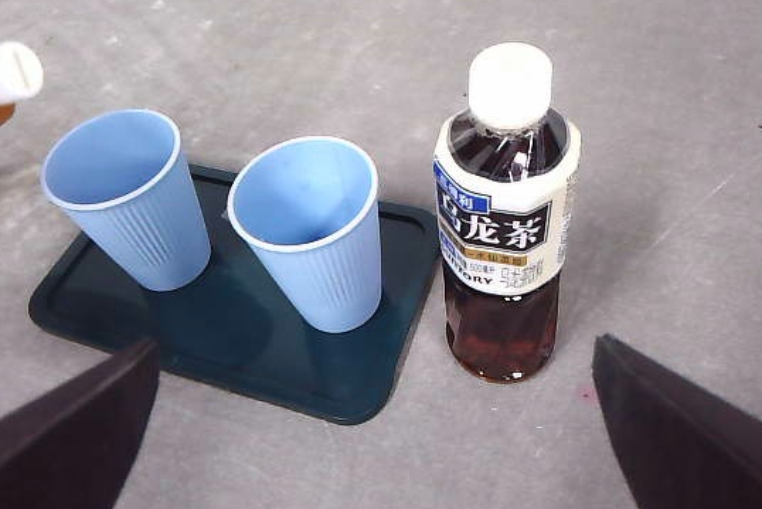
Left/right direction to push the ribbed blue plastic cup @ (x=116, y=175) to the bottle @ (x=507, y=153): right.
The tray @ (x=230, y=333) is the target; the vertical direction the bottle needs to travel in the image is down.
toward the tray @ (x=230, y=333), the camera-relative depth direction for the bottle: farther
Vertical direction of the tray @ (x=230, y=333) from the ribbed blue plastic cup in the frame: down
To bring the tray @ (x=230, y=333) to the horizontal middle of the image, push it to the right.
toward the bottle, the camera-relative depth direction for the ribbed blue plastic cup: closer
